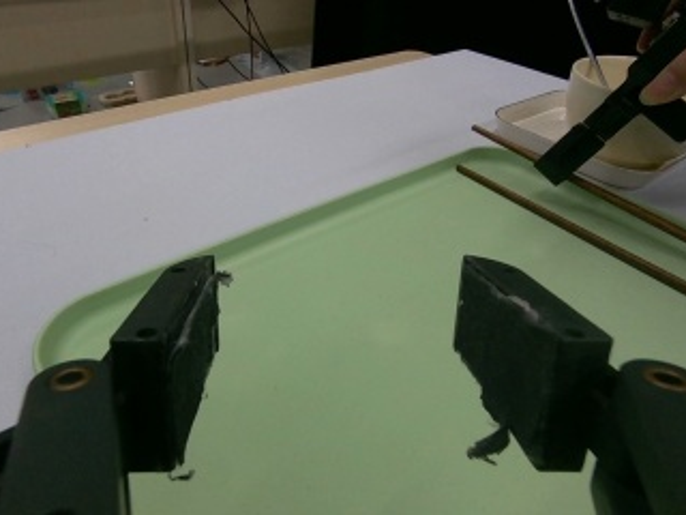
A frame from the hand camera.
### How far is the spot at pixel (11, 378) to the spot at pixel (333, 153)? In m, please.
Around 0.285 metres.

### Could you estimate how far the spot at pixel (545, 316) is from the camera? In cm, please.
Around 7.8 centimetres.

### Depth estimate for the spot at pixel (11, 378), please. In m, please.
Around 0.198 metres.

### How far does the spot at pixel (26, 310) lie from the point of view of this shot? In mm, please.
Around 230 millimetres.

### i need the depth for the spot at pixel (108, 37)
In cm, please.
Around 134.6 centimetres.

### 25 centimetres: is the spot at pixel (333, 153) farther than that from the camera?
Yep.

